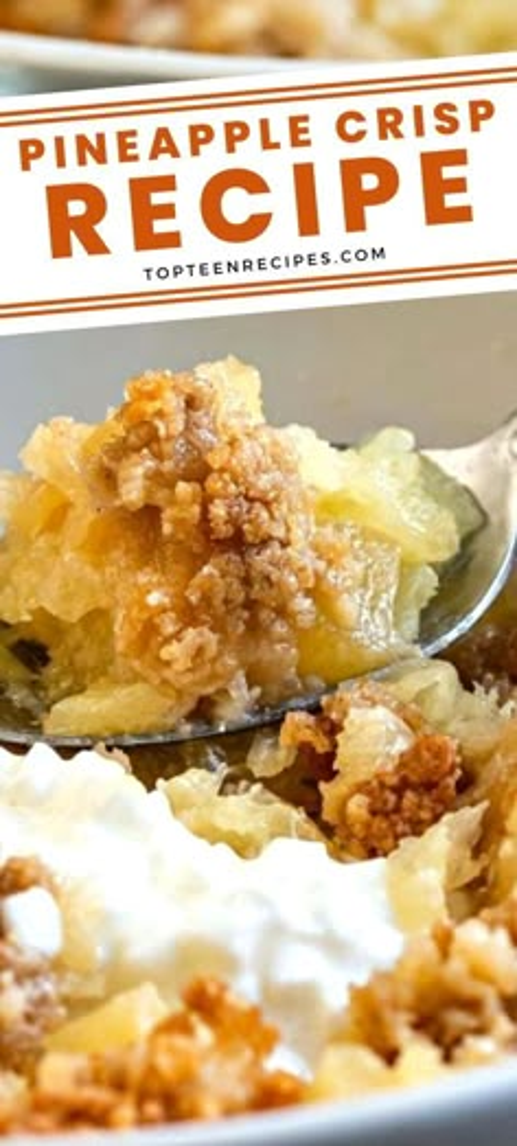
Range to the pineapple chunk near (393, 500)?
Close to 12.5in.
